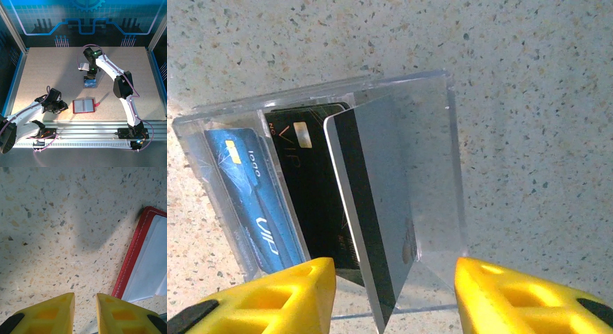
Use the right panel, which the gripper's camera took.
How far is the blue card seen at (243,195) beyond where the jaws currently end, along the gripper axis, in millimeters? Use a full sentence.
The approach-axis offset between the TCP and the blue card seen at (243,195) is 45 mm.
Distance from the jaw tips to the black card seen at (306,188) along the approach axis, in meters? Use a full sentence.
In the gripper's forward direction, the gap from the tips to the black card seen at (306,188) measures 0.038 m.
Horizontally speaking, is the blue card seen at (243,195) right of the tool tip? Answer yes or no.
No.
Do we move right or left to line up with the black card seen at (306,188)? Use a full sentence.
Measured against the claw, the black card seen at (306,188) lies left.
